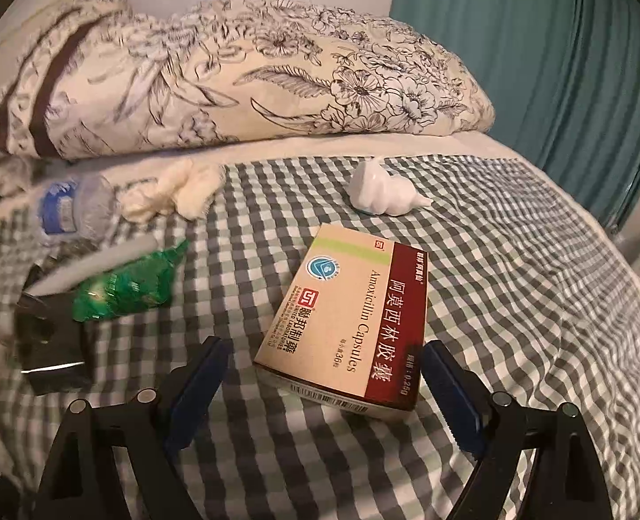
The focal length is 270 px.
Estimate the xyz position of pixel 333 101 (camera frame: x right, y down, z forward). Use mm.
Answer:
(18, -223, 336)

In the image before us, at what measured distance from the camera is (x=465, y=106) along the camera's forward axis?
46.8 cm

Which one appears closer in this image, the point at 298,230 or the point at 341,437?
the point at 341,437

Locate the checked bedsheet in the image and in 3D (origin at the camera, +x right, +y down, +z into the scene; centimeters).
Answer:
[525,301], at (17.7, 3.5, 18.5)

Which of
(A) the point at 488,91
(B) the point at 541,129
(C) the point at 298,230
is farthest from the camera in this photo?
(B) the point at 541,129

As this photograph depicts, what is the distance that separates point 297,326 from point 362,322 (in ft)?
0.102

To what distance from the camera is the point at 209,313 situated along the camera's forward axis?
156 mm

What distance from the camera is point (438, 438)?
0.363ft

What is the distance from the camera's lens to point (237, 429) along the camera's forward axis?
0.107 meters

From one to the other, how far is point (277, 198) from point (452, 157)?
28.5cm

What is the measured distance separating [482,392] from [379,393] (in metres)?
0.045

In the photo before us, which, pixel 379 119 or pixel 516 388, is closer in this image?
pixel 516 388

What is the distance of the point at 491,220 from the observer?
0.264 m

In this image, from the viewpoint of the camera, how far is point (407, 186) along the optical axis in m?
0.232

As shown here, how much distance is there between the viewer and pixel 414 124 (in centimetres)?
42.7

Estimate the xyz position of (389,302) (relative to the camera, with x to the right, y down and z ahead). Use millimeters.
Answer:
(36, 22, 137)

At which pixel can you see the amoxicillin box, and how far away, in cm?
(347, 318), 12.8 cm

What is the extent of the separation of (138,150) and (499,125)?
6.231 feet

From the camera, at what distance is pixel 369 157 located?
333 millimetres
